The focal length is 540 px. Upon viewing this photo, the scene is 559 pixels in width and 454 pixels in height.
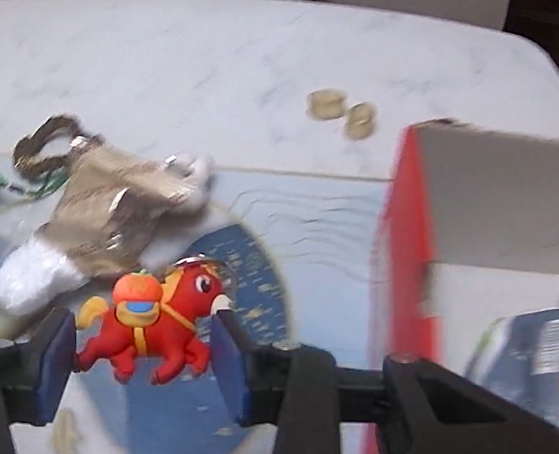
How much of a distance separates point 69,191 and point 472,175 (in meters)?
0.252

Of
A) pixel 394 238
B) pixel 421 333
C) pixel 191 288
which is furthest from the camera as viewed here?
pixel 394 238

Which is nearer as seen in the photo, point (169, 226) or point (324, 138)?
point (169, 226)

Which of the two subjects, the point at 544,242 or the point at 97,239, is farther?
the point at 544,242

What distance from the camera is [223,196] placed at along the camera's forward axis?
39.8 cm

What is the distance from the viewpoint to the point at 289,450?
0.068 meters

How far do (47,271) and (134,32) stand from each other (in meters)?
0.346

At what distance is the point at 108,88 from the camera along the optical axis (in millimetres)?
481

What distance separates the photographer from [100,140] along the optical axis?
0.421 meters

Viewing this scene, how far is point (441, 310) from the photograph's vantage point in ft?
1.114

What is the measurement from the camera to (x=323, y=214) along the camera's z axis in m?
0.392

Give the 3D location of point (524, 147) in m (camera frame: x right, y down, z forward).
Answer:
(0.145, -0.042, 0.293)

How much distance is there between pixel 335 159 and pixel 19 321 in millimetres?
264

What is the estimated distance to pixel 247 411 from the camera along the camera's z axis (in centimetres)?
9.9

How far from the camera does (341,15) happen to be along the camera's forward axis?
1.942 feet

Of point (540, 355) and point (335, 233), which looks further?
point (335, 233)

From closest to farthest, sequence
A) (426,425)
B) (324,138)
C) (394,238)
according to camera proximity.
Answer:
(426,425) < (394,238) < (324,138)

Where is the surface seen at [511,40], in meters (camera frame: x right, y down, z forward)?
(0.289, -0.212, 0.590)

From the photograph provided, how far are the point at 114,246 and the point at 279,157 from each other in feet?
0.538

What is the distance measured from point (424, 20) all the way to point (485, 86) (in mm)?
134

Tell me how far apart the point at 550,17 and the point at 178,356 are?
2.752 metres

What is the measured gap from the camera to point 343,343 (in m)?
0.324

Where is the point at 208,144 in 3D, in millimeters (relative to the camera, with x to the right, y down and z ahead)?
(-56, -66, 434)
